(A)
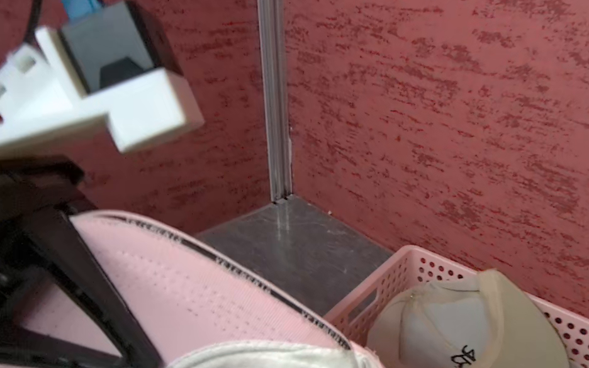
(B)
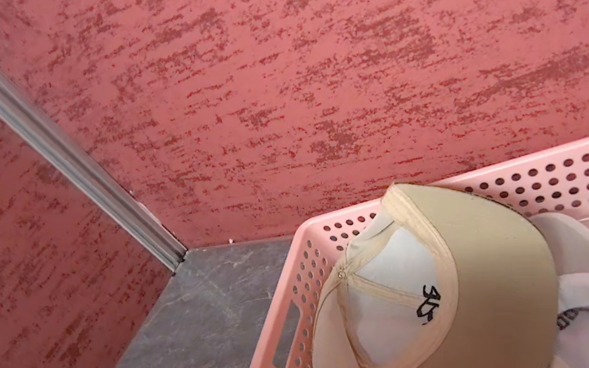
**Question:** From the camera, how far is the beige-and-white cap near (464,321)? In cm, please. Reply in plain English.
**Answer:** 31.9 cm or so.

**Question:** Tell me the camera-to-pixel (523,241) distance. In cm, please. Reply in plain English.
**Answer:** Somewhere near 30.1 cm.

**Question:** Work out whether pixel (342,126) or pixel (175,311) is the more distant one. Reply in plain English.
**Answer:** Probably pixel (175,311).

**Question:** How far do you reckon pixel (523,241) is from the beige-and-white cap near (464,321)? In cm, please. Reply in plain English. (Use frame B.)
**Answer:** Best guess: 7.7 cm.

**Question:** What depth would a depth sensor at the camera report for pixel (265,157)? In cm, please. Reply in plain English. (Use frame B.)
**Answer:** Approximately 58.0 cm.

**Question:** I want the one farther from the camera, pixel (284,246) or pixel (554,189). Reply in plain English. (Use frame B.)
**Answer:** Pixel (284,246) is the more distant one.

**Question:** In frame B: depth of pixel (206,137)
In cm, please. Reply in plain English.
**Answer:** Depth: 60.1 cm.

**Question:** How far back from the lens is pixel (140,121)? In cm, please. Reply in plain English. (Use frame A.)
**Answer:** I'd estimate 17.8 cm.

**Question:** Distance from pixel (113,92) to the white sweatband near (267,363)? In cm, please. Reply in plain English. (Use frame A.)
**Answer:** Best guess: 11.7 cm.

